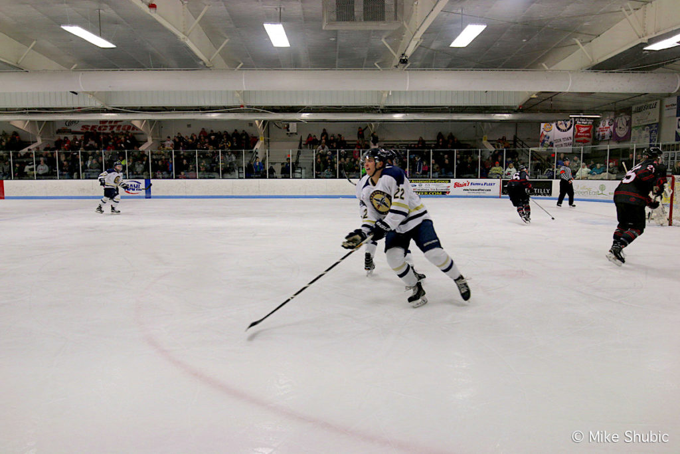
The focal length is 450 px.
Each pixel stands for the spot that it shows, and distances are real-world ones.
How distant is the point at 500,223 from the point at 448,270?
5.78 m

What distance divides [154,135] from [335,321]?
21.3 metres

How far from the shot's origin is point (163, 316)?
3.17 m

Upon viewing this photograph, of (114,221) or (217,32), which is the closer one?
(114,221)

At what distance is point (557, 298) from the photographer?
11.8 feet

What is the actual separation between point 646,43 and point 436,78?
4.93 metres

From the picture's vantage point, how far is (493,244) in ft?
20.2

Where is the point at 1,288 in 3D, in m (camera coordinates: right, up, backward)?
(-2.96, -0.53, -3.91)

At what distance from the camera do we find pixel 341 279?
4.28m

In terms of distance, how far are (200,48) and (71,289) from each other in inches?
326

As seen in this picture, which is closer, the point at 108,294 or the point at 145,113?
the point at 108,294

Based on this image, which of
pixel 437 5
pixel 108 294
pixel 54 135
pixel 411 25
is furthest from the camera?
pixel 54 135

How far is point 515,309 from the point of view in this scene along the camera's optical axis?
3.31 m

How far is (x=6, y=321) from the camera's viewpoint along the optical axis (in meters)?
3.03

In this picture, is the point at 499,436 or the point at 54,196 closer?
the point at 499,436

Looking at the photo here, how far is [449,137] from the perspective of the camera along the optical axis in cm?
2097

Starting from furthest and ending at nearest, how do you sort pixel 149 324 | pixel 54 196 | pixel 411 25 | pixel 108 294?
1. pixel 54 196
2. pixel 411 25
3. pixel 108 294
4. pixel 149 324

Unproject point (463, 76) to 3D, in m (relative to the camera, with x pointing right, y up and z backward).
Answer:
(3.31, 4.03, -11.96)

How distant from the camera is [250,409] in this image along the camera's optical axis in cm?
190

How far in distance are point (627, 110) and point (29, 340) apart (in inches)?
865

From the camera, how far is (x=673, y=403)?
6.38ft

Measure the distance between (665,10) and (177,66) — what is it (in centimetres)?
1281

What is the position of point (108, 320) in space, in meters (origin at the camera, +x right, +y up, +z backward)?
(-1.59, -0.64, -3.08)
